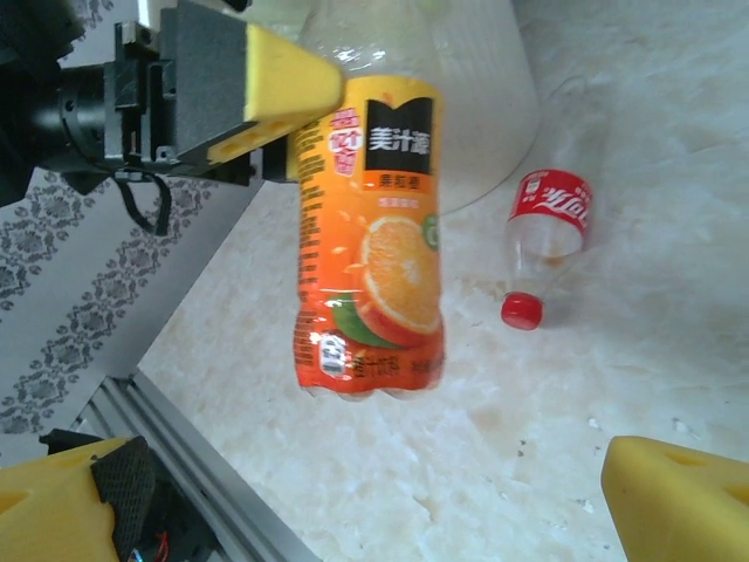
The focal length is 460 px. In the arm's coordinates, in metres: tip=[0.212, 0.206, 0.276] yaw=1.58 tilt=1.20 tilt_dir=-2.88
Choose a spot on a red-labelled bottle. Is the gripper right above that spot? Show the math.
Red-labelled bottle: pixel (548, 217)
Where the gripper would land: below the picture
Offset right in the picture ≈ 0.034 m
Offset up in the picture ≈ 0.231 m
Picture right, in the arm's axes = (cos(yaw), sin(yaw)) = (cos(1.58), sin(1.58)) = (-0.009, 1.000)
Picture up, in the arm's axes = (-sin(yaw), cos(yaw)) = (-1.000, -0.009)
Move = offset right × picture right + offset up × picture up = 0.034 × (-0.009, 1.000) + 0.231 × (-1.000, -0.009) = (-0.231, 0.032) m
Goal = tip + move = (0.212, 0.206) + (-0.231, 0.032) = (-0.019, 0.238) m
Length of the move = √((-0.231)² + 0.032²) = 0.233 m
Lined up (within 0.02 m)? 0.233 ≥ 0.02, so no
